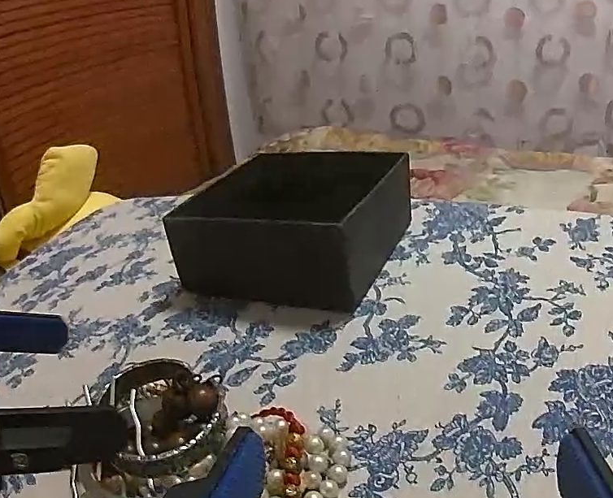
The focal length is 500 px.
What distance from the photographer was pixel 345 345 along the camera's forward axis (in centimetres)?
26.3

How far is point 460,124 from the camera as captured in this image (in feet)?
6.898

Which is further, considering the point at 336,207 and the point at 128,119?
the point at 128,119

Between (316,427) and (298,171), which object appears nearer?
(316,427)

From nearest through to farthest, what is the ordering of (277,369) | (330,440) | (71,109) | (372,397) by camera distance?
(330,440)
(372,397)
(277,369)
(71,109)

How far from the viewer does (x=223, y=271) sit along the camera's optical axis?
31.4cm

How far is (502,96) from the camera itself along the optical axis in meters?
1.968

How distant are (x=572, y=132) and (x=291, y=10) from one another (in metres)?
1.384

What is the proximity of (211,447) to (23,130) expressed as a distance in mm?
994

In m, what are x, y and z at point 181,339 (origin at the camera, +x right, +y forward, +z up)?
(-0.077, 0.295, -0.053)

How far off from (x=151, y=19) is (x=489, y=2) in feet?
4.442

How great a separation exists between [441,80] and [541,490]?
212.0 cm

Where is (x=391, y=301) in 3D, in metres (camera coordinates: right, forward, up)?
(0.050, 0.292, -0.031)

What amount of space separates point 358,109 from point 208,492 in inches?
90.37

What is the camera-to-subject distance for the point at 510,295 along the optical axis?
0.276 m

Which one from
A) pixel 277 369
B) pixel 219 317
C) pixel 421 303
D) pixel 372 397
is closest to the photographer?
pixel 372 397

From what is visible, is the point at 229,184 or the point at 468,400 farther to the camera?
the point at 229,184

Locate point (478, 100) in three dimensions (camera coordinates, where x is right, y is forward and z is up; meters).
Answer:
(0.715, 2.020, 0.662)

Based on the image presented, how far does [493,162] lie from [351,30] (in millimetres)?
1127

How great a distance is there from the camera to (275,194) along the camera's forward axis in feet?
1.366

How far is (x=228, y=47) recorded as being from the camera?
7.547 feet

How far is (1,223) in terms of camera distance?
2.130 ft

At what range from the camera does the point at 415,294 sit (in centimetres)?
29.4
